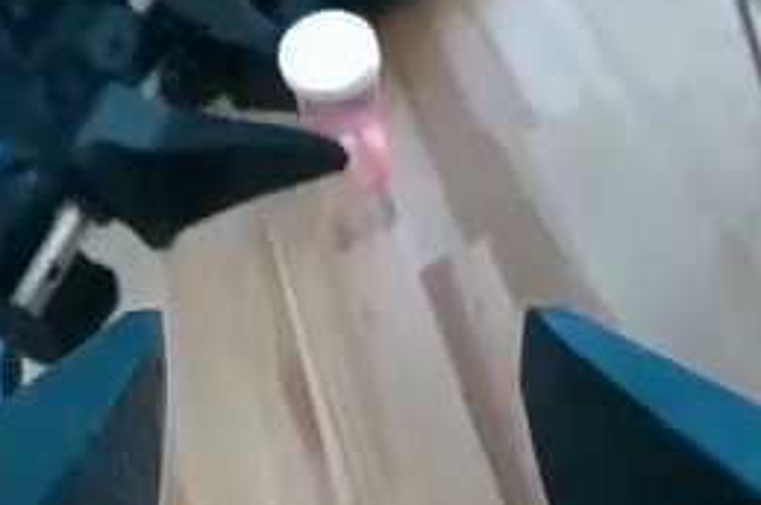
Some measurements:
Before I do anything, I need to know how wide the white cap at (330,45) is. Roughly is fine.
Roughly 29 mm
